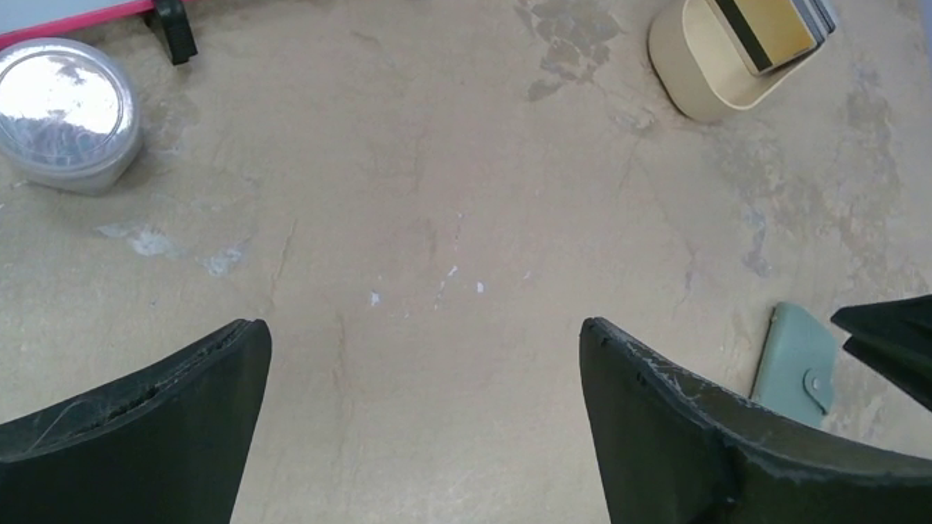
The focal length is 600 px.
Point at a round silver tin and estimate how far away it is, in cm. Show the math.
Position in the image: (57, 115)
Opposite edges: (8, 161), (115, 64)
Size in the image = √((115 − 8)² + (161 − 64)²) = 144 px
True size ≈ 5.9 cm
Distance = focal length × true size / size in the image = 600 × 5.9 / 144 = 24.6 cm
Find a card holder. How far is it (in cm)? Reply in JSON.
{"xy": [796, 365], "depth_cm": 48.8}
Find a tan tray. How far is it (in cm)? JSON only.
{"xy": [695, 67], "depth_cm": 44.9}
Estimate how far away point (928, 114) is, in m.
0.673
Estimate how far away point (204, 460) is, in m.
0.108
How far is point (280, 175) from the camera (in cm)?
33.8
